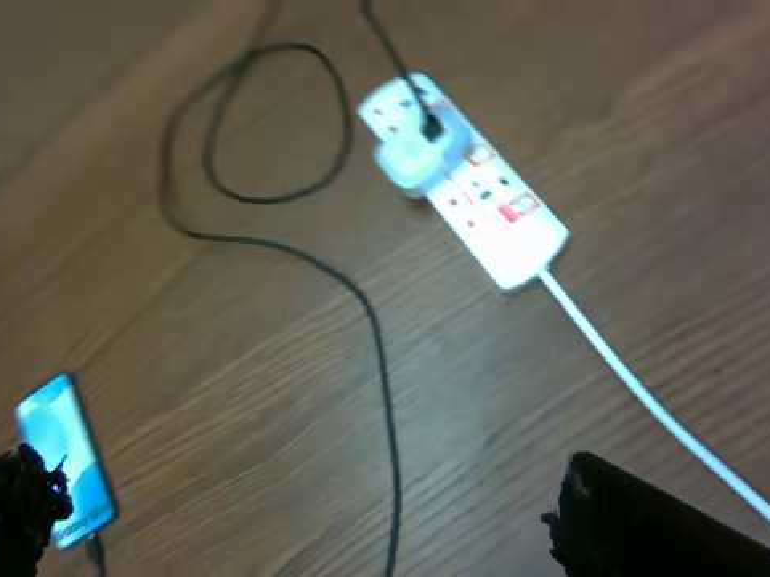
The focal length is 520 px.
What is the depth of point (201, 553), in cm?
45.1
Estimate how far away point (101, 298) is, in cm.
54.6
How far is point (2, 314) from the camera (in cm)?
59.2
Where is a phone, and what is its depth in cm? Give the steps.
Position in the image: (50, 417)
Edge pixels: (39, 388), (88, 534)
Apparent size = √((88 - 39)² + (534 - 388)²) = 154 px
Real size ≈ 15.6 cm
Distance from the camera = focal length · real size / apparent size = 520 · 15.6 / 154 = 52.7 cm
